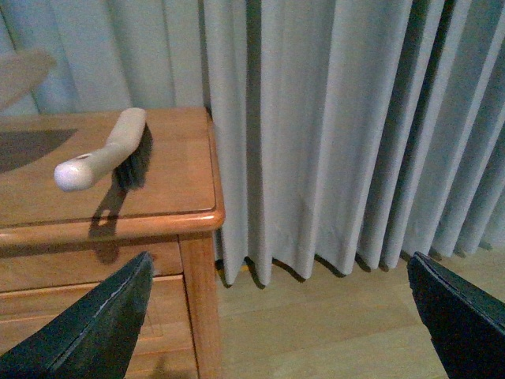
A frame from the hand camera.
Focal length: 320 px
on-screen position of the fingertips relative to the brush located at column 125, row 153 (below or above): below
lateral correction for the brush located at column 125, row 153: left
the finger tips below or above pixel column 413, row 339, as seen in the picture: above
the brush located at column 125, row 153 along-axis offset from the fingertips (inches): 9
